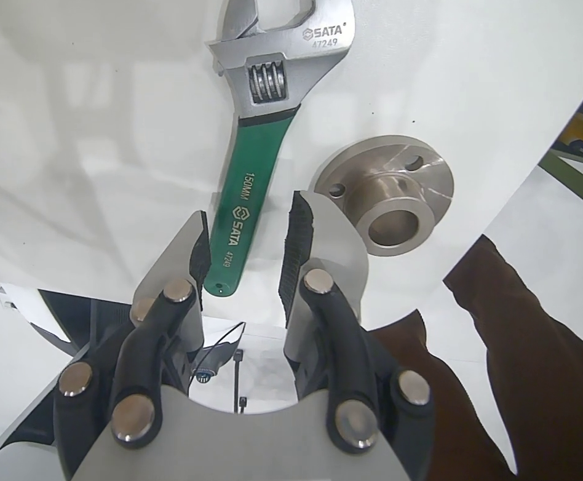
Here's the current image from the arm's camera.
Along the camera's viewing axis, the bench seen at column 55, row 151 is 115 mm out.
Seen from the camera, the steel adjustable wrench seen at column 273, row 58 lies at a depth of 87 mm.
From the viewpoint of this photo, the point at column 535, row 390 is 437 mm away.
The image puts the point at column 192, row 88 at a depth of 101 mm.
